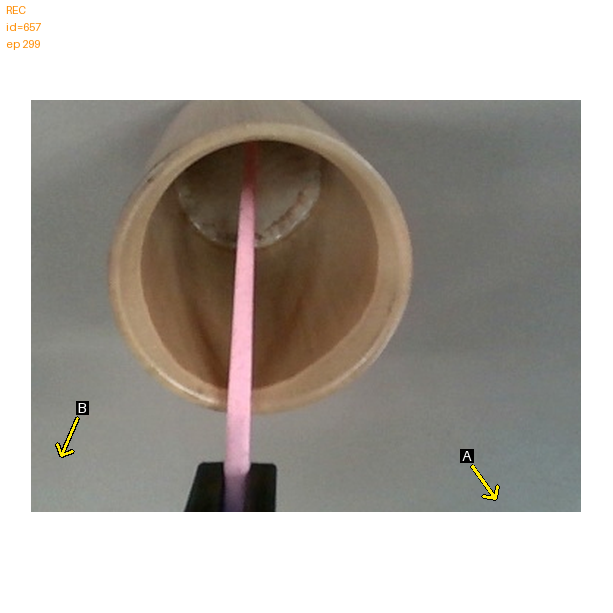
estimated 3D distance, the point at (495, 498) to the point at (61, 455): 27.0cm
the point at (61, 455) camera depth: 31.7cm
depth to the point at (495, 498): 37.5cm
